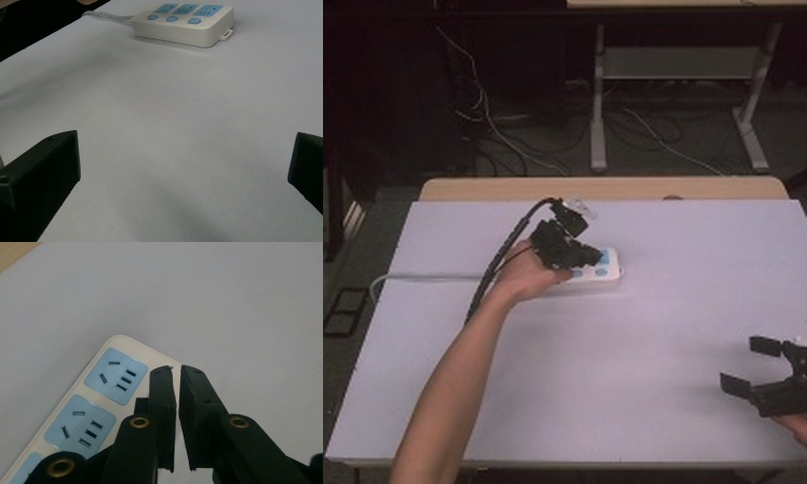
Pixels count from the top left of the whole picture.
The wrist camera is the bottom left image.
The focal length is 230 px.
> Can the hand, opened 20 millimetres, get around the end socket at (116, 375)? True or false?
false
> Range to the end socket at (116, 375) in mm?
163
